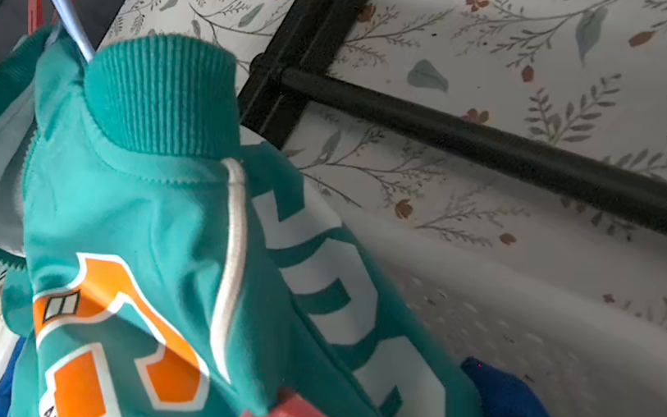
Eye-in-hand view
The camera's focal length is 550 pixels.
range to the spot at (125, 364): 14.2 cm
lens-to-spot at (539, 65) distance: 33.8 cm
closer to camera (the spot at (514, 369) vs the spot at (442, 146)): The spot at (514, 369)
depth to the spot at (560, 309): 18.8 cm
